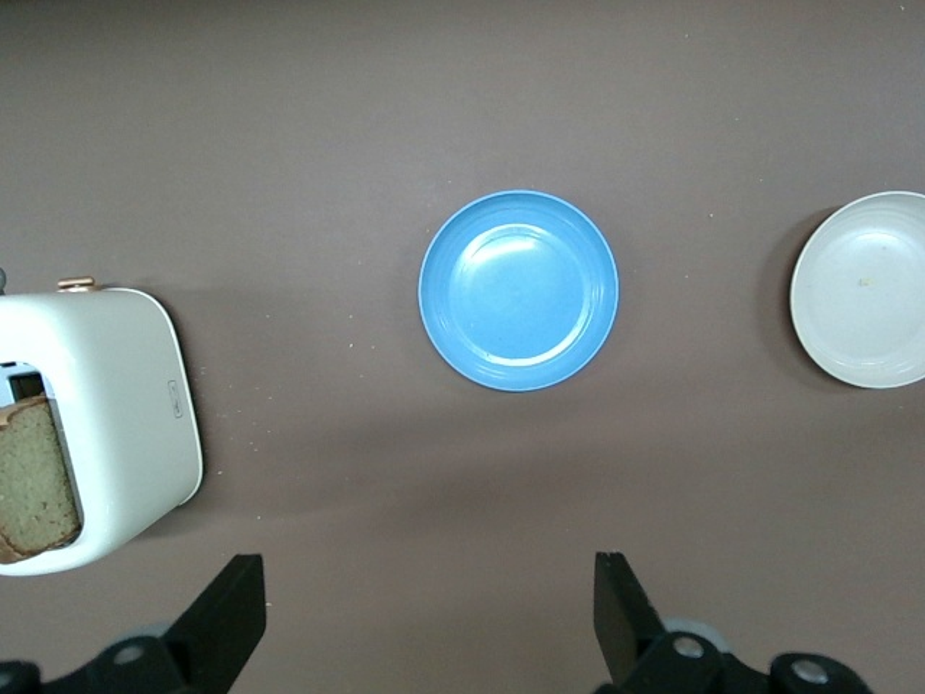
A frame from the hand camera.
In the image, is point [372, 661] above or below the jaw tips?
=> below
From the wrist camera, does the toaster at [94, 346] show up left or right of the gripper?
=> left
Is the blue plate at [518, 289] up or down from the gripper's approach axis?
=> up
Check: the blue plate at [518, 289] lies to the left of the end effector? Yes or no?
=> no
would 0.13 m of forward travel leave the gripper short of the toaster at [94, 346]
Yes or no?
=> yes
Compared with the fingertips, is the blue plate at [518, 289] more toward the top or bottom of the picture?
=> top
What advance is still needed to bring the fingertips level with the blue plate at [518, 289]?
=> about 16.3 in
